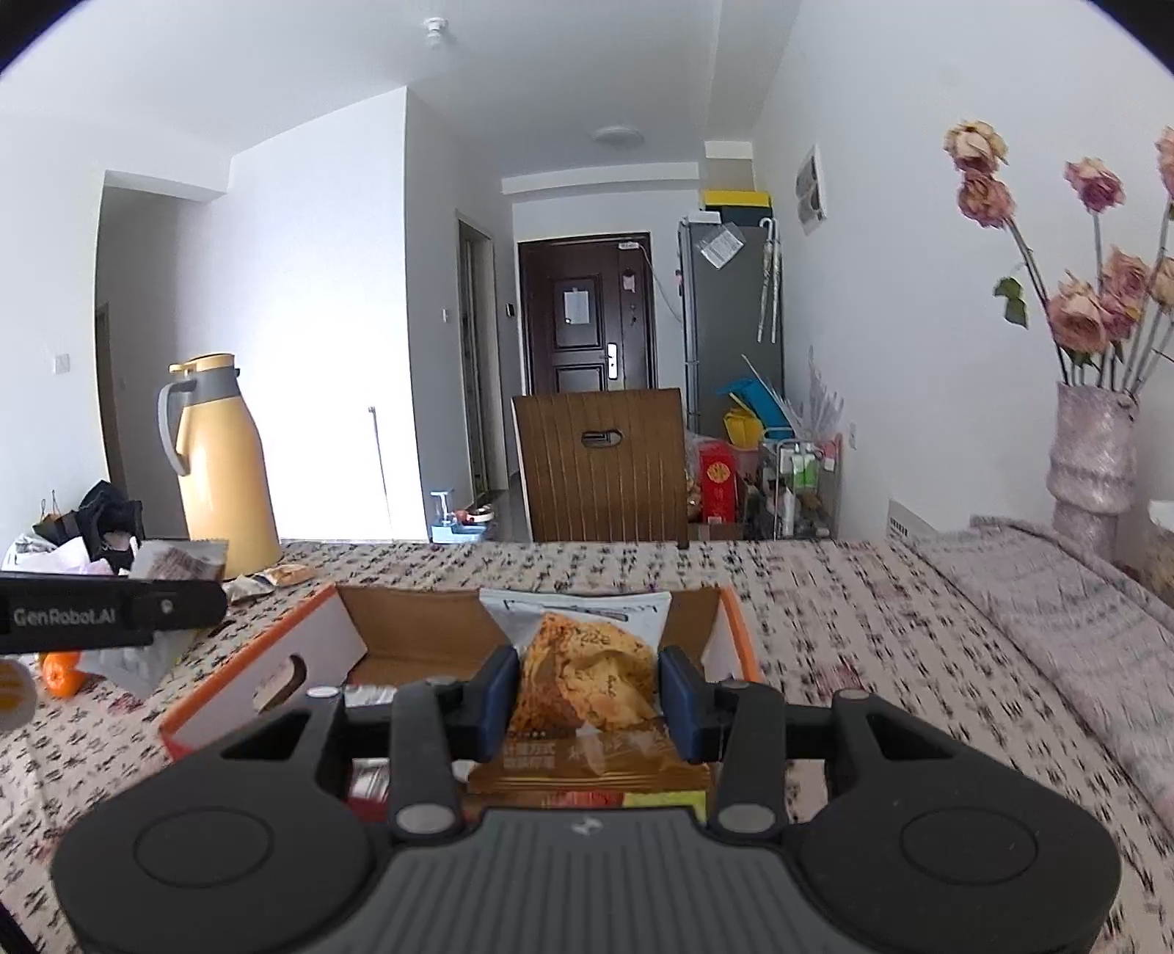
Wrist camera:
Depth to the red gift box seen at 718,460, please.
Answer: 76.0 inches
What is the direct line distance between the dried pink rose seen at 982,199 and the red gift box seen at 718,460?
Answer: 60.6 inches
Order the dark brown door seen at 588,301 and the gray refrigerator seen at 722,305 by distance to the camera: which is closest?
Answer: The gray refrigerator
